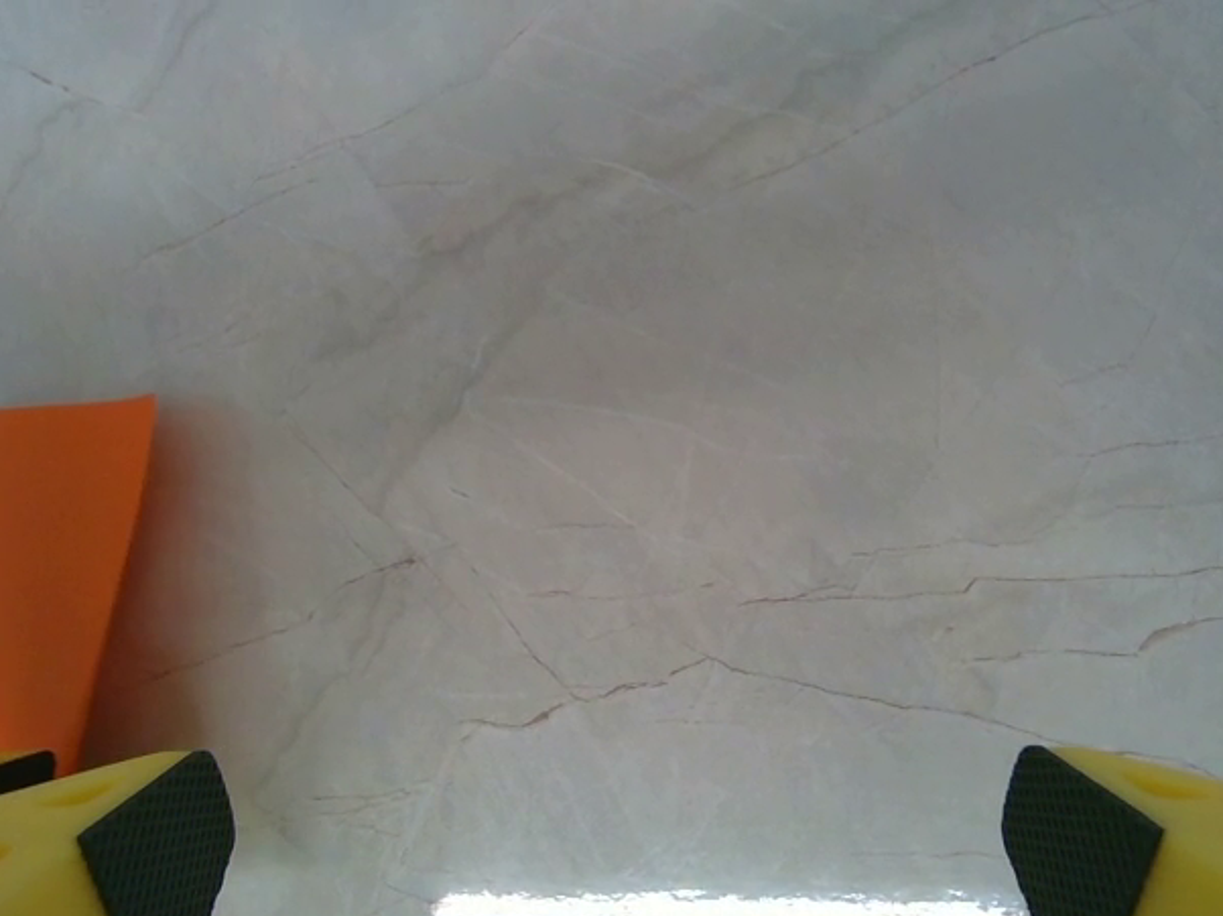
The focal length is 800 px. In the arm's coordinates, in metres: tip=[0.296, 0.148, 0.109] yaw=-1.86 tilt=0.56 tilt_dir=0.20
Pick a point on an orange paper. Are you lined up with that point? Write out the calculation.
Orange paper: pixel (51, 472)
Going straight down, the gripper lands at: (735, 649)
Offset right in the image ~ -0.216 m
Offset up in the image ~ 0.048 m
Image right, in the arm's axes = (cos(yaw), sin(yaw)) = (cos(-1.86), sin(-1.86)) = (-0.285, -0.958)
Image up, in the arm's axes = (-sin(yaw), cos(yaw)) = (0.958, -0.285)
Move = offset right * image right + offset up * image up = -0.216 * (-0.285, -0.958) + 0.048 * (0.958, -0.285) = (0.108, 0.193) m
New position = tip + move = (0.296, 0.148) + (0.108, 0.193) = (0.404, 0.341) m
Distance to move = sqrt(0.108**2 + 0.193**2) = 0.221 m
Lined up (within 0.02 m)? 0.221 >= 0.02, so no
